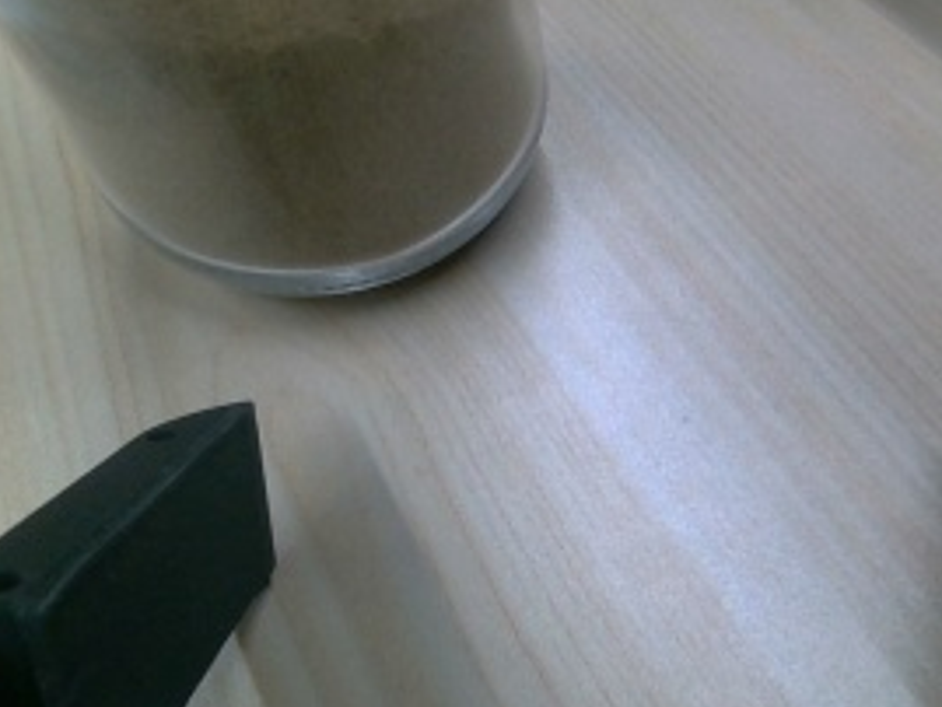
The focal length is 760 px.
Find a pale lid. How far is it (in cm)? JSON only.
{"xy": [285, 120], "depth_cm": 11.3}
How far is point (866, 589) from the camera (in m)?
0.122
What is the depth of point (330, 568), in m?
0.125
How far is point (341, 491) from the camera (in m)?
0.131
